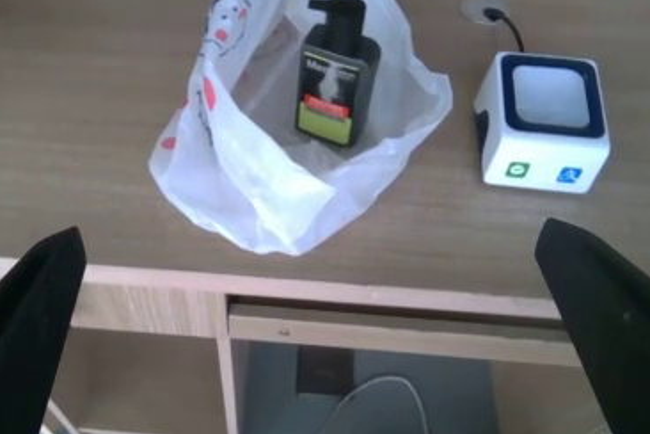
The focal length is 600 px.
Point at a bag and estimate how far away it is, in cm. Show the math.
Position in the image: (256, 180)
Opposite edges: (205, 35), (406, 159)
Size in the image = sqrt((406 - 205)^2 + (159 - 35)^2) = 236 px
Real size: about 18.2 cm
Distance = focal length * real size / size in the image = 600 * 18.2 / 236 = 46.3 cm
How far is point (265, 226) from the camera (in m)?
0.449
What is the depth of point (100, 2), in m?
0.681
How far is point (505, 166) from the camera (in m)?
0.507
